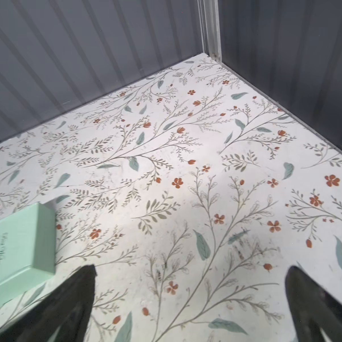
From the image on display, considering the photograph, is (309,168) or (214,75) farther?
(214,75)

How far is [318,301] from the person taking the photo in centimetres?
6.6

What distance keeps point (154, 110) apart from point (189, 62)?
181 mm

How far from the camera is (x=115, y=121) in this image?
1.362ft

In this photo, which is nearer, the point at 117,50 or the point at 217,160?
the point at 217,160

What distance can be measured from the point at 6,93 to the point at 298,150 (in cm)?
57.8

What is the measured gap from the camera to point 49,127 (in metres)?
0.47

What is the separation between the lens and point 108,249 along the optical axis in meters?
0.25

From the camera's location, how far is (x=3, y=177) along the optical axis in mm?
403

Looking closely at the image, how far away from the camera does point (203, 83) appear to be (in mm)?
413

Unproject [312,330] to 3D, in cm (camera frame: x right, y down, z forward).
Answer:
(5.9, 6.1, 7.4)

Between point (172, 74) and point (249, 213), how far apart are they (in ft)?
1.23

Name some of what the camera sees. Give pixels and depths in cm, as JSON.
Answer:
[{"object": "table", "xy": [223, 177], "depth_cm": 26.3}]

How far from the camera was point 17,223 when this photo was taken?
0.889ft

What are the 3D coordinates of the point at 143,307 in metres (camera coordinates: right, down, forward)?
(-0.027, 0.130, 0.204)

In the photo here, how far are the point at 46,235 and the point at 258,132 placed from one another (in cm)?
33.0

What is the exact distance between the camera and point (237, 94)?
0.36 metres

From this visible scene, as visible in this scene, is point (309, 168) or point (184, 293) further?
point (309, 168)
